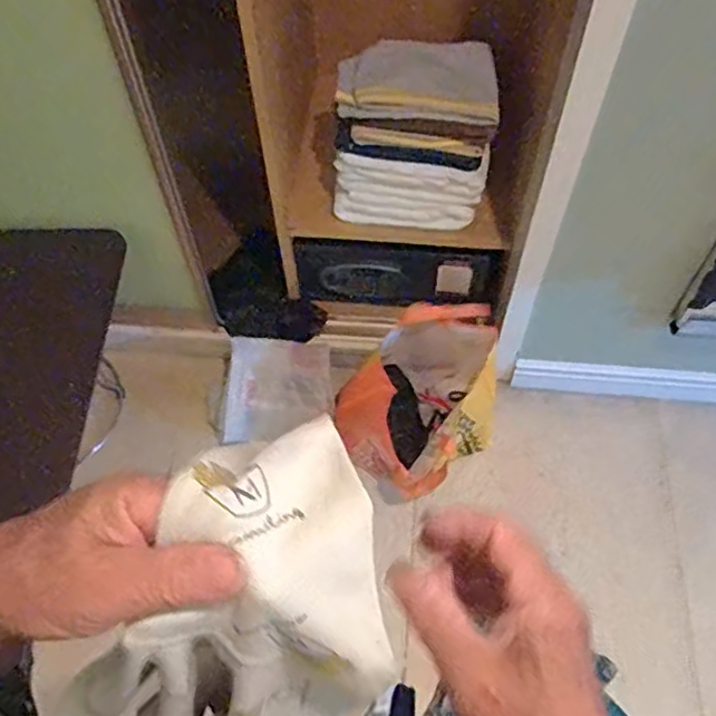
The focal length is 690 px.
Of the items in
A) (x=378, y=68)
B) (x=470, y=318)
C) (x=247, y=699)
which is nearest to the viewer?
(x=247, y=699)

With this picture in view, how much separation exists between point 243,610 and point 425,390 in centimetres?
122.0

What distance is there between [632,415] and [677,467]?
0.145 meters

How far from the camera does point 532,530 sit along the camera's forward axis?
1463mm

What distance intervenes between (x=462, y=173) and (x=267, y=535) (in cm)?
111.7

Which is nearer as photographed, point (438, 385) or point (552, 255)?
point (552, 255)

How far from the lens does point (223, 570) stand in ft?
0.963

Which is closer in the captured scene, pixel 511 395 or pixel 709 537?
pixel 709 537

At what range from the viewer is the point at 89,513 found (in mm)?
305

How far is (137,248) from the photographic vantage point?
144.0 cm

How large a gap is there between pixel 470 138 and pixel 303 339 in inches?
22.91

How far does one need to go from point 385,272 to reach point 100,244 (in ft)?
1.942

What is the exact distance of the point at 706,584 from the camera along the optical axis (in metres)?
1.311

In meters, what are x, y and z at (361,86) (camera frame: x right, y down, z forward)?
(0.007, -0.487, 1.232)

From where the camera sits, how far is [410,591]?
346mm

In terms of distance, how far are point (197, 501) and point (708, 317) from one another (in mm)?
1232

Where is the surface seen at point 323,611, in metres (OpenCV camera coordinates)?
(-0.016, 0.116, 0.315)

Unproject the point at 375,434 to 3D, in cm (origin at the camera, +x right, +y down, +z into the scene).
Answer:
(3.4, 15.0, 134.7)

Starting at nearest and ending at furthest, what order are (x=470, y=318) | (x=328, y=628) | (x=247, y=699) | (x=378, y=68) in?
(x=328, y=628) < (x=247, y=699) < (x=378, y=68) < (x=470, y=318)

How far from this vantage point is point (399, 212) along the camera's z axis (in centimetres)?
137.5

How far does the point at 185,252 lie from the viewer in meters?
1.481

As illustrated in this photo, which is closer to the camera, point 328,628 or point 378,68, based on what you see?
point 328,628

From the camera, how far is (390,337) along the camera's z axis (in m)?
1.389
